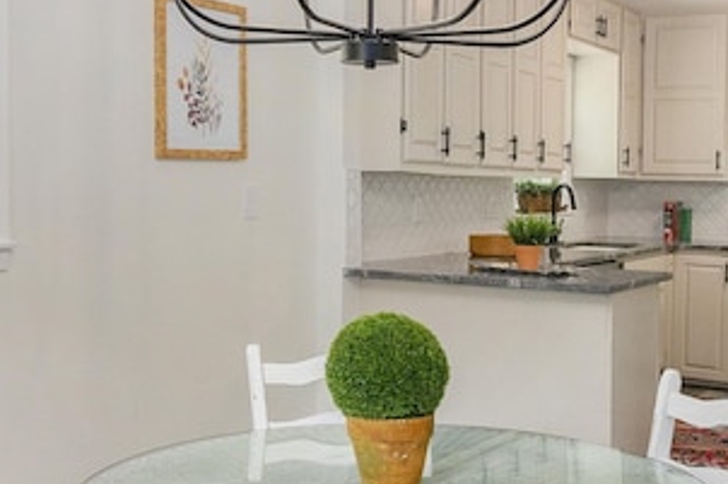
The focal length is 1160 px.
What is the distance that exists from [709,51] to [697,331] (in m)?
1.74

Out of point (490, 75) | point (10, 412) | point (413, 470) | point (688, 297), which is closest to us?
point (413, 470)

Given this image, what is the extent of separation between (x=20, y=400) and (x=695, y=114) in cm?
524

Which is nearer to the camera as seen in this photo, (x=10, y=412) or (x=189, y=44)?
(x=10, y=412)

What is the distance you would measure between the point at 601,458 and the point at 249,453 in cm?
69

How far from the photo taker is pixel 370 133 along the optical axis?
4.53 meters

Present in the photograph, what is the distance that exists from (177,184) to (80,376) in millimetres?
726

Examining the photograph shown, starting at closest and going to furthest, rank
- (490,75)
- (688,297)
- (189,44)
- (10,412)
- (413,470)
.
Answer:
(413,470) < (10,412) < (189,44) < (490,75) < (688,297)

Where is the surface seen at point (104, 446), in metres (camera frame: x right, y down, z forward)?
(-0.81, 0.64, 3.60)

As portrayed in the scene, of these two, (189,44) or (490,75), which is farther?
(490,75)

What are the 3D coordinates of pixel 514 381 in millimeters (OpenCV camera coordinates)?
(563, 523, 4283)

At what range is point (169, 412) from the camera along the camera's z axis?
3.84 m

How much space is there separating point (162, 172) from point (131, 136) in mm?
174

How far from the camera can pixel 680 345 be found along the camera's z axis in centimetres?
717

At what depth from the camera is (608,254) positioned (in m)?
6.28

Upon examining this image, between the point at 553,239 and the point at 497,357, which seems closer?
the point at 497,357

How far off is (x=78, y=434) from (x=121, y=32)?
4.07 ft

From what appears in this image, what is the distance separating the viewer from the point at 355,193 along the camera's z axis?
455 cm

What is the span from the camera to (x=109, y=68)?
141 inches

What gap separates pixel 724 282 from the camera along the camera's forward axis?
7.06 metres

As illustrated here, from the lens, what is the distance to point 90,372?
354 centimetres

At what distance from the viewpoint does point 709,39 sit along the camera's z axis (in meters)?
7.26

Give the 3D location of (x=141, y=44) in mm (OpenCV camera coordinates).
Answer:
(-698, -616, 3681)
